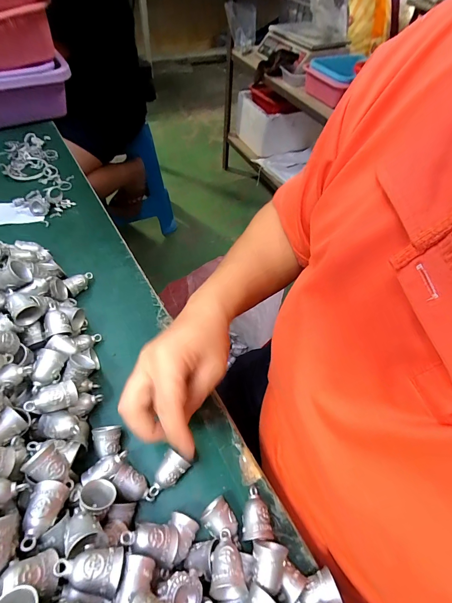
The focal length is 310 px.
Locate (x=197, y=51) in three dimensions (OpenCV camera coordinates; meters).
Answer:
(-0.168, -1.458, 1.795)

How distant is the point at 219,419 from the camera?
0.30 meters

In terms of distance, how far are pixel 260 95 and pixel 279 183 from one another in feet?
1.21

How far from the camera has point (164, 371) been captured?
8.90 inches

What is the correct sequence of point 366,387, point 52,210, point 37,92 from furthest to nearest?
point 37,92, point 52,210, point 366,387

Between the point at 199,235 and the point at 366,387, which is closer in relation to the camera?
the point at 366,387

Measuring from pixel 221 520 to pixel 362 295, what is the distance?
7.85 inches

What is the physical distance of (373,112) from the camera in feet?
0.61

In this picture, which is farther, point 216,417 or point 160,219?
point 160,219

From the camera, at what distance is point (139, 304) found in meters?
0.38

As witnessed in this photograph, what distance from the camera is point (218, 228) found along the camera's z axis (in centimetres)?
139.3

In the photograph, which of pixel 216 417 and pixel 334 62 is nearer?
pixel 216 417

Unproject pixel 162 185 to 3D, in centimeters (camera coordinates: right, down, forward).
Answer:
(-26.3, -48.4, 127.6)

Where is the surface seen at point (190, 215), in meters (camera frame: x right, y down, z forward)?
(-0.170, -0.413, 1.468)

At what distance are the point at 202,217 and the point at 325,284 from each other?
129.9cm

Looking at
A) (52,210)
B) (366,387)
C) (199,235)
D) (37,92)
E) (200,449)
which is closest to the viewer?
(366,387)

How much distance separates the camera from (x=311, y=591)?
0.22m

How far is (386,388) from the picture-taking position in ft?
0.58

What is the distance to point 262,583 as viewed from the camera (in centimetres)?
20.4

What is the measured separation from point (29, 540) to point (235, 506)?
0.490 feet

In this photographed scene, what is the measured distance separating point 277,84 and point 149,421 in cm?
119.9

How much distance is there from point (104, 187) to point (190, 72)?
3.941ft

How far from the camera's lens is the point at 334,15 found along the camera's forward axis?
127.4cm
